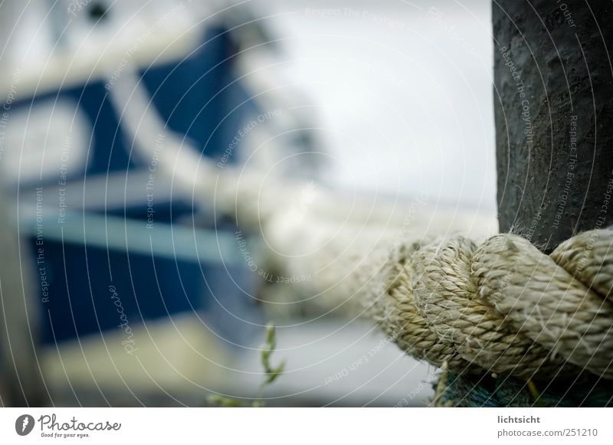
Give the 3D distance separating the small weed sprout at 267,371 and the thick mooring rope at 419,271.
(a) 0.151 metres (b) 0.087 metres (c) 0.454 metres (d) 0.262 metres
(a) 0.151 metres
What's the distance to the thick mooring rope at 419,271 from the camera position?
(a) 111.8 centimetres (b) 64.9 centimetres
(b) 64.9 centimetres
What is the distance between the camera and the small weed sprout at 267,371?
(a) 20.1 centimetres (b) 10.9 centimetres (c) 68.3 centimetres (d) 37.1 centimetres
(c) 68.3 centimetres
